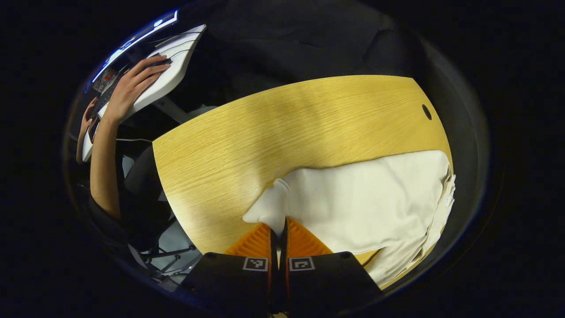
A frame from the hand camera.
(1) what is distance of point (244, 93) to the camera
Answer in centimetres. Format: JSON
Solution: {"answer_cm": 80.2}
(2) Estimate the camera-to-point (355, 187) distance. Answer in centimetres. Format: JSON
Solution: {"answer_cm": 15.8}
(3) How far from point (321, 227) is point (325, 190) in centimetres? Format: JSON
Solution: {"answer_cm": 5.3}
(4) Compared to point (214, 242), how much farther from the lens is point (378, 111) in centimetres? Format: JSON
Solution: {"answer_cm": 4.4}
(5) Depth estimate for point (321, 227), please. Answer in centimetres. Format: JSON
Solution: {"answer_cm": 14.7}
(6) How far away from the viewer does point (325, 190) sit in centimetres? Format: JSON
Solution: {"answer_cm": 15.3}
